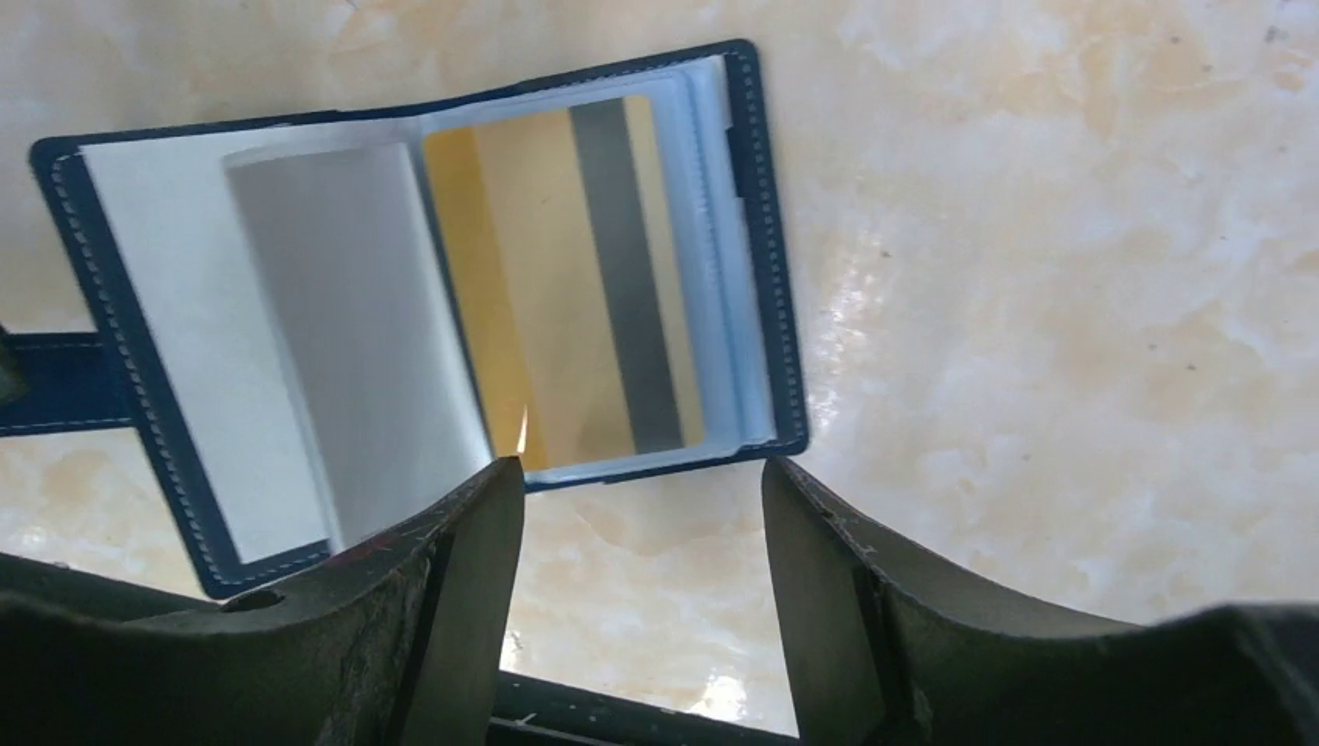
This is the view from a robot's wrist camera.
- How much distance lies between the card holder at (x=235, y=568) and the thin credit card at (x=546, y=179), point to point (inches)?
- Somewhere around 4.6 in.
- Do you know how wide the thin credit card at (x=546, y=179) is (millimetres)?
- roughly 54 mm
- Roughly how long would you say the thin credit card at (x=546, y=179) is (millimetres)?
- I make the thin credit card at (x=546, y=179) about 86 mm.
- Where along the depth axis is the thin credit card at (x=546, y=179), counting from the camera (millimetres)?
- Roughly 158 mm from the viewpoint.
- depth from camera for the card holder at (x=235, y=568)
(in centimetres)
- About 15.7 cm.
